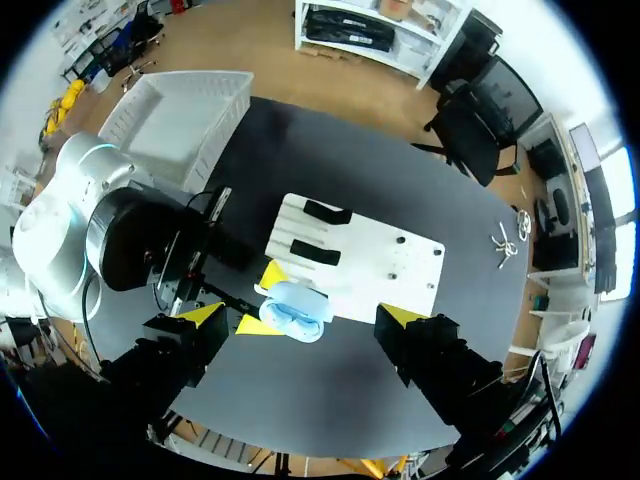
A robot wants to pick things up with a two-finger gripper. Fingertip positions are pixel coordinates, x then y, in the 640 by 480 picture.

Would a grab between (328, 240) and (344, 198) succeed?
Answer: Yes

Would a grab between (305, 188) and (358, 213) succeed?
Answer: No

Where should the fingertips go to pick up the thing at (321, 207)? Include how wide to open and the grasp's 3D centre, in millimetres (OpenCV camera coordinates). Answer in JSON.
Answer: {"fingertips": [[321, 228], [329, 203]], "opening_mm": 42, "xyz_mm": [26, -26, 317]}

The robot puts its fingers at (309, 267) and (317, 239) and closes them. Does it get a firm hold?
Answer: No

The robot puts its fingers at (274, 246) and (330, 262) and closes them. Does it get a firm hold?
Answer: No

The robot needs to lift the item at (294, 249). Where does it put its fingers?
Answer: [[285, 246], [341, 261]]

